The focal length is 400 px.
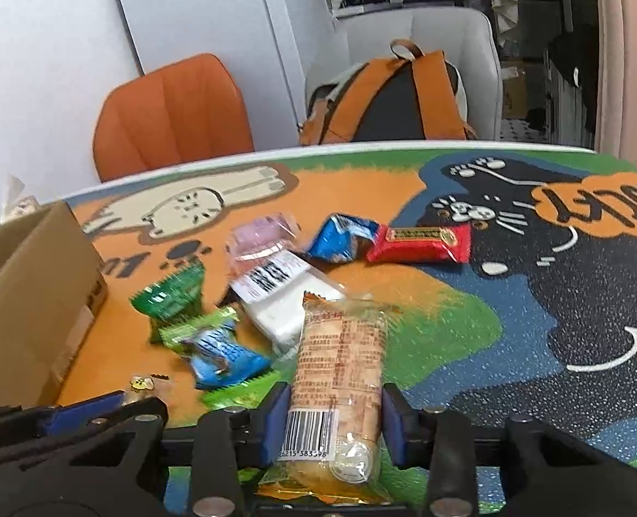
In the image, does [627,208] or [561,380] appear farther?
[627,208]

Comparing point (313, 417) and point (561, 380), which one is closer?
point (313, 417)

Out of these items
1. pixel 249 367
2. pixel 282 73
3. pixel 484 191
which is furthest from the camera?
pixel 282 73

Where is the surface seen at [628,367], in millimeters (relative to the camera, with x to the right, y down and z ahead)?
(170, 56, 169)

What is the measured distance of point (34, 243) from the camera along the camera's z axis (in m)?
0.25

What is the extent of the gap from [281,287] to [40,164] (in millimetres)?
995

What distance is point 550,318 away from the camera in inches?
8.38

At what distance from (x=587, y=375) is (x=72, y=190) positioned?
118.8 cm

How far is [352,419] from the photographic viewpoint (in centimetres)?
12.3

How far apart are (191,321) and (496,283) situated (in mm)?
198

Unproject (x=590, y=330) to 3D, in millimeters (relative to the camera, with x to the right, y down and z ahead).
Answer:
(160, 39, 197)

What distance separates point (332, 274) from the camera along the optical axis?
0.962 feet

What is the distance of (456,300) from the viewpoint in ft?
0.80

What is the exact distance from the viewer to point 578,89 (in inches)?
50.61

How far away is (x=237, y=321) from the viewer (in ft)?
0.82

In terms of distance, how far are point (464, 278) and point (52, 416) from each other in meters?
0.26

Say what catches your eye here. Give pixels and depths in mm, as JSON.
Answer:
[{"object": "red bar", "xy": [423, 243], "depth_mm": 272}, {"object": "pink packet", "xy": [263, 233], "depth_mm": 318}, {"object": "long cracker packet", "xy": [341, 371], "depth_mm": 139}]

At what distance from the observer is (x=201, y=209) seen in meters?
0.45
